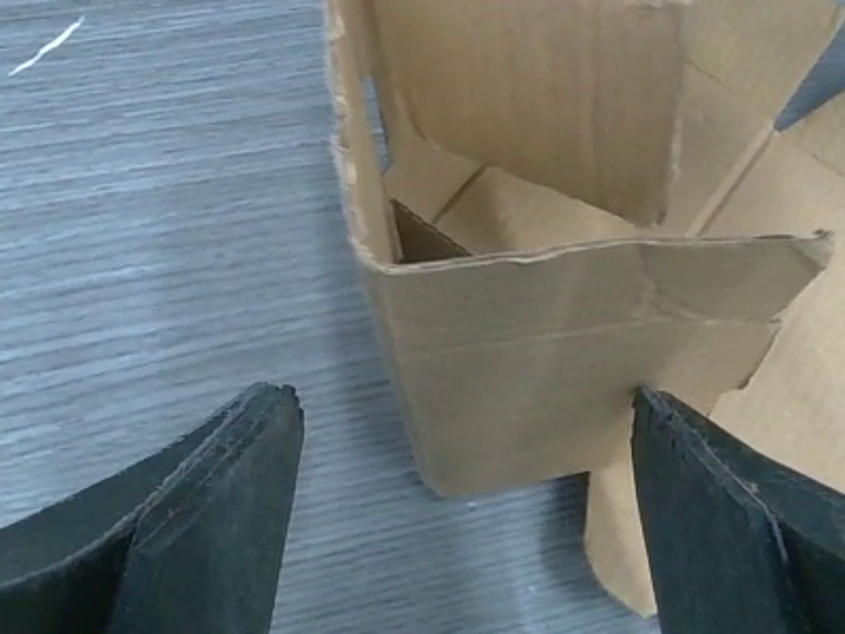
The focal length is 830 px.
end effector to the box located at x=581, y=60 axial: 1.0 inches
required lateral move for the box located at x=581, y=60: right
